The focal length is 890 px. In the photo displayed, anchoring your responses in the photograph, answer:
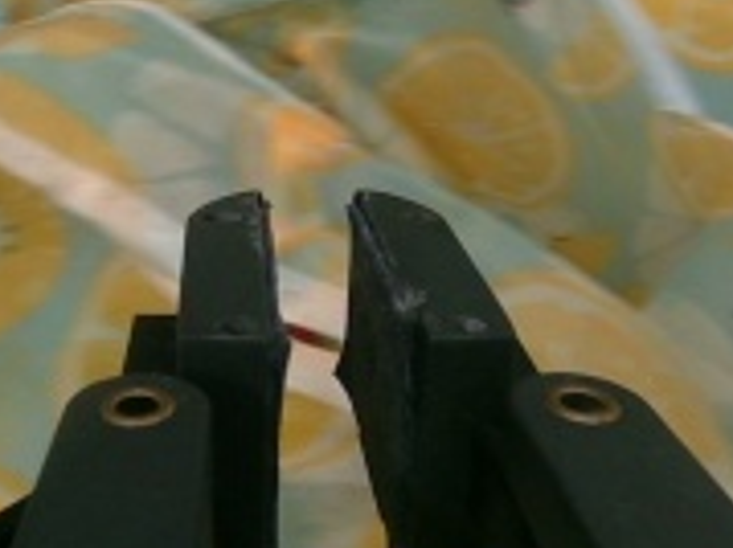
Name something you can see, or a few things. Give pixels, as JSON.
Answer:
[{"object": "cloth", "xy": [534, 120]}]

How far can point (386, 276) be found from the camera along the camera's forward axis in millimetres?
87

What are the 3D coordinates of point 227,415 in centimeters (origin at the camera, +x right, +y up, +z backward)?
(-1.2, -1.2, -7.6)

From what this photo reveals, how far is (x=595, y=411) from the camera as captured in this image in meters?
0.07

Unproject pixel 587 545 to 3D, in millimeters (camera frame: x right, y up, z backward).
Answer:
(14, -17, -59)

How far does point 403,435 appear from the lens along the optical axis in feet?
0.26

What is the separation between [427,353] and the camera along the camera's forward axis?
7.7 cm

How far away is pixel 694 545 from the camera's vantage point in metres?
0.06

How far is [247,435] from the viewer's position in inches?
3.01

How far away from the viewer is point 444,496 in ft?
0.26

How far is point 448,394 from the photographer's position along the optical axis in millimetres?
78
